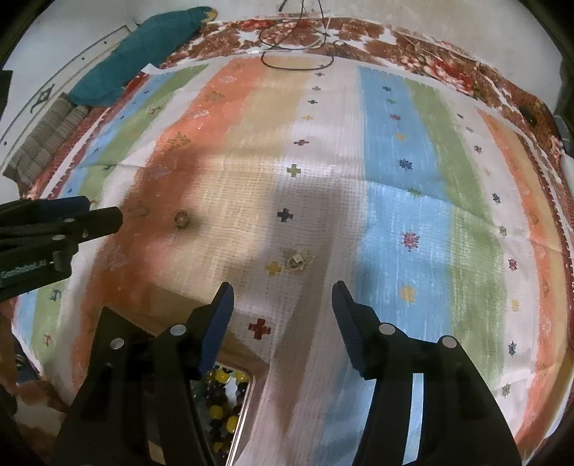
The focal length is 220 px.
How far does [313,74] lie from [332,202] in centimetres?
32.0

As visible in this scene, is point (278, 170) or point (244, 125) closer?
point (278, 170)

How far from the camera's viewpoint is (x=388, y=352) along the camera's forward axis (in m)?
0.06

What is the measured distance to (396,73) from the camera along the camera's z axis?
1.245ft

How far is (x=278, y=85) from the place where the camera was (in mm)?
342

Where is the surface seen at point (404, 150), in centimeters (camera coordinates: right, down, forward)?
(16.3, -11.7, 25.9)

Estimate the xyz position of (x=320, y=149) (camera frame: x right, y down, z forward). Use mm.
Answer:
(43, -106, 259)

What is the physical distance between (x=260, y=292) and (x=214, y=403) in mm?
115

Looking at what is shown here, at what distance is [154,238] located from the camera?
0.718 ft

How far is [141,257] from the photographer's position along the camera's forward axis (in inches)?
8.18

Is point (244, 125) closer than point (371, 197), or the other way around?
point (371, 197)

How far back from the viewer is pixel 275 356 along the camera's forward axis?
0.17m

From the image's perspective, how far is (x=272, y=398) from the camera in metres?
0.15

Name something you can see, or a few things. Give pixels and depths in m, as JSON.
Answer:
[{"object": "box", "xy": [230, 405], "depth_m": 0.143}]

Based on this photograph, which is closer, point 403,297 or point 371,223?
point 403,297

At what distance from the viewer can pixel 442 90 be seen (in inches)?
14.11

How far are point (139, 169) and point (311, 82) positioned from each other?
13.23 inches

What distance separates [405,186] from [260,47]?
55.5 centimetres
